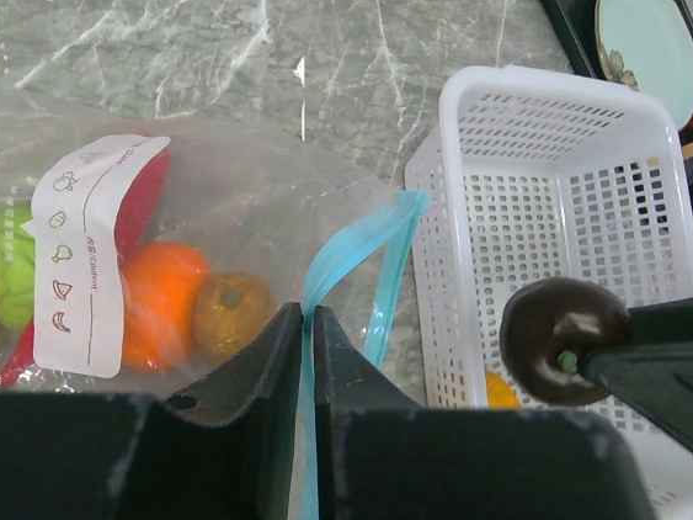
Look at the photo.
Operator: What depth would a depth sensor at the camera report for the spot at pixel [449, 398]? I need it in metres. Leave out the unit.
Robot: 0.355
Operator: Find the real distance, not the image one, between the spot at pixel [442, 382] and the spot at pixel [244, 295]. I need it in metres. Leave out the unit.
Robot: 0.187
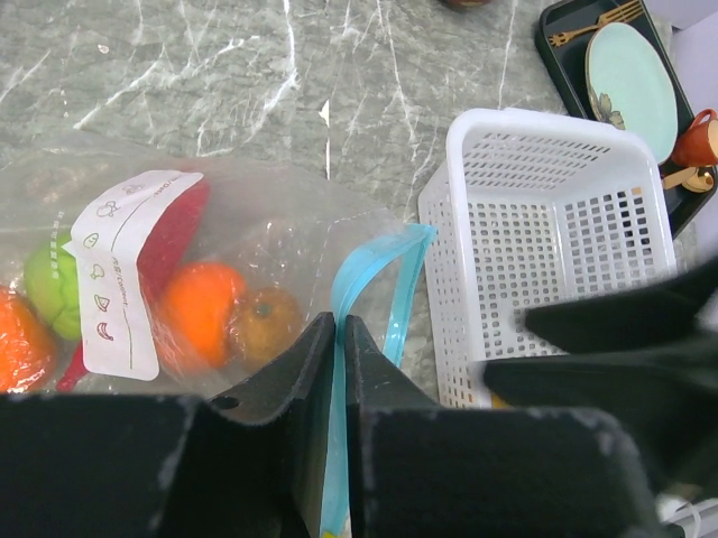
Operator: What depth would a depth sensor at the camera report for the spot at pixel [524, 257]? I need it in metres. Leave out the unit.
Robot: 0.476
Operator: Find the real distance, not the image one, between the spot at pixel [278, 118] and the spot at pixel [524, 257]. I need it in metres. Leave out the unit.
Robot: 0.292
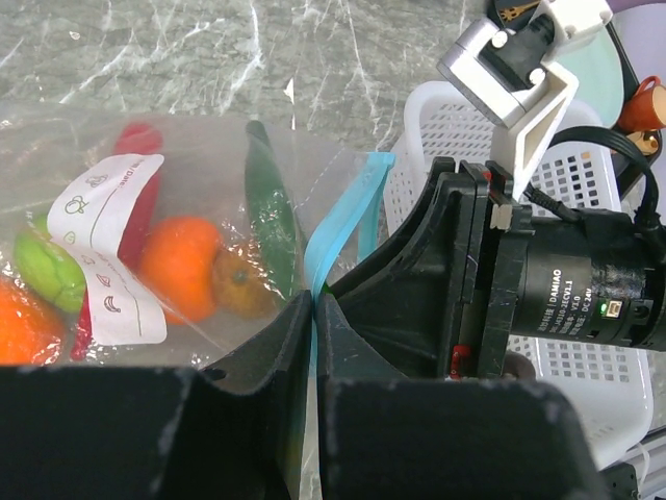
Operator: What depth would a depth sensor at the camera report for the spot at pixel [604, 275]? I need it in metres. Leave out the unit.
Robot: 0.163
Operator: Find the real distance, not the image one, between the spot at pixel [210, 175] and the spot at pixel [430, 311]. I need it in metres. Leave out the unit.
Robot: 0.232
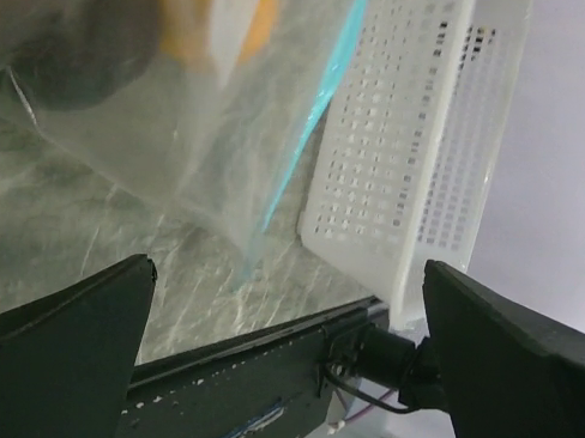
Operator: What depth would a depth sensor at the camera report for the spot at pixel [324, 269]? I need it in metres. Leave out the unit.
Robot: 0.448
Operator: Find the real distance, not the image one, between the spot at pixel [386, 141] and the spot at pixel [402, 198]. I need it in metres. Leave out the unit.
Robot: 0.043
